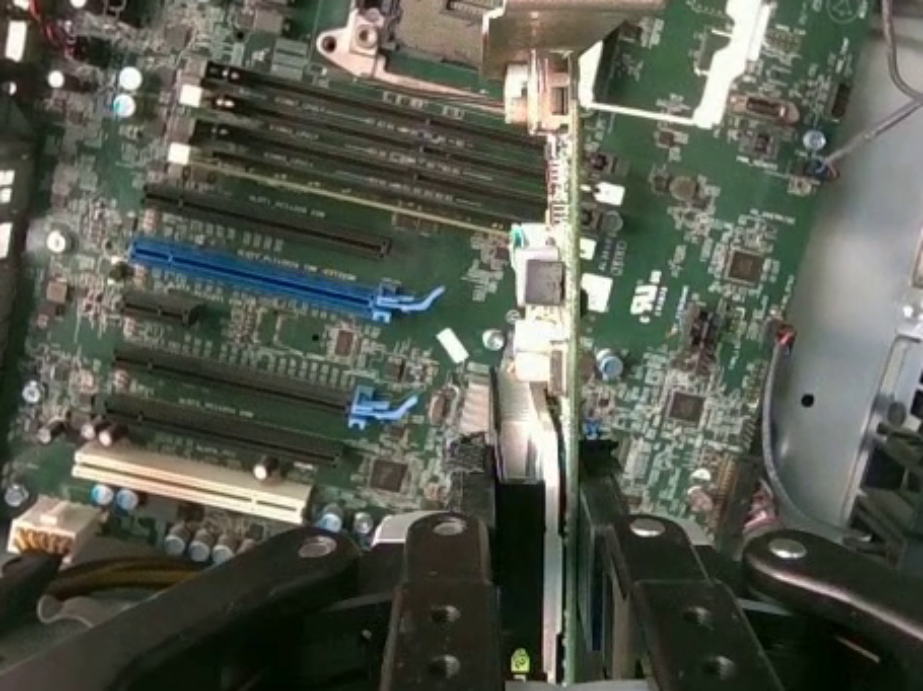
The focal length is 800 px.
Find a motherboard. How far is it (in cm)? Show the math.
Pixel: (341, 250)
Edges: (41, 130), (818, 179)
Size in the image = sqrt((818 - 41)^2 + (179 - 130)^2) = 779 px
Real size ≈ 28.9 cm
Depth = focal length * real size / size in the image = 800 * 28.9 / 779 = 29.7 cm
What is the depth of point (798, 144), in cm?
29.9
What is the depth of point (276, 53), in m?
0.29
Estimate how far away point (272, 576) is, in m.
0.09
